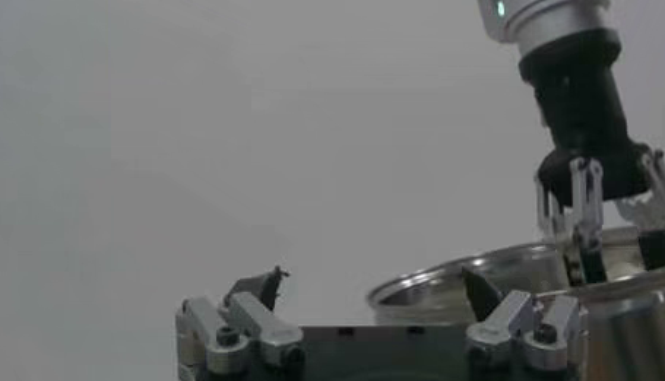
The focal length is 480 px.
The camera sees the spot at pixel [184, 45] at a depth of 27.5 in.
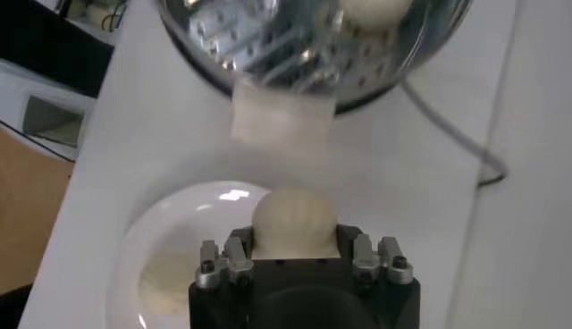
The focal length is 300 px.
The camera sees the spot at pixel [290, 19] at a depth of 12.0 in.
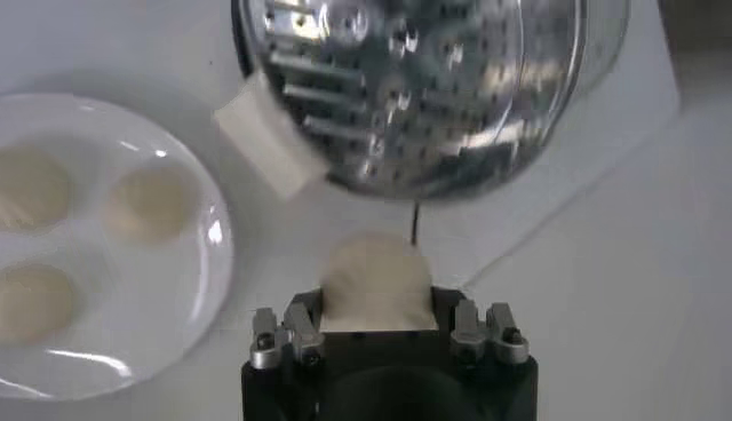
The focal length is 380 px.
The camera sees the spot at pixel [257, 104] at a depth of 10.4 in.
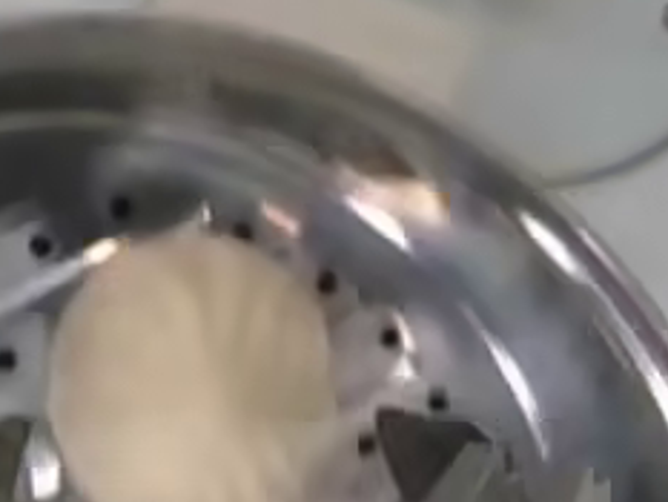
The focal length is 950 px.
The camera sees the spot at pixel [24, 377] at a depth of 10.0 in.
